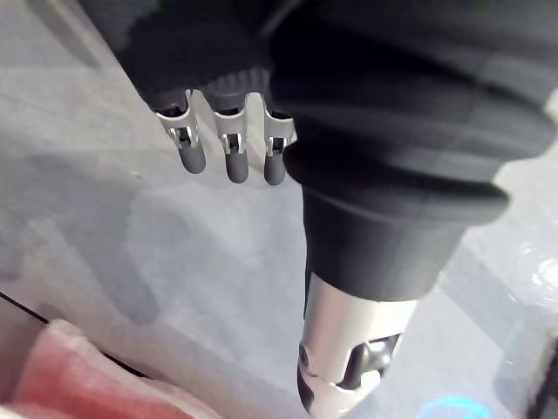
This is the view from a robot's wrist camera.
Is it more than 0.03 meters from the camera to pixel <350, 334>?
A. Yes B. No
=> A
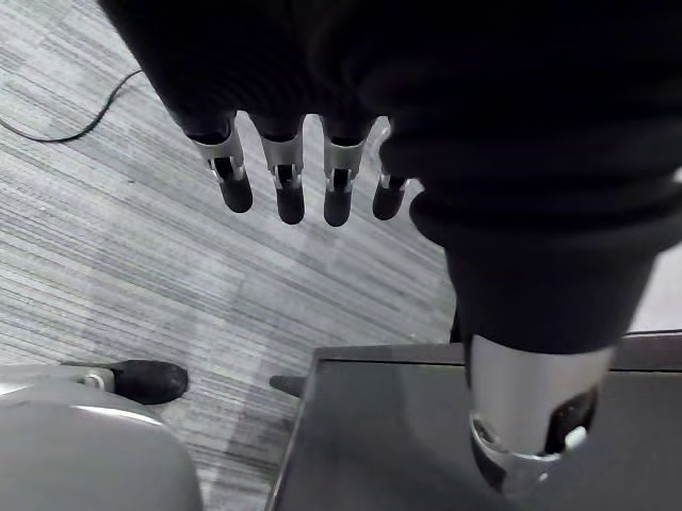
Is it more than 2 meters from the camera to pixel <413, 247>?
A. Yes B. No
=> B
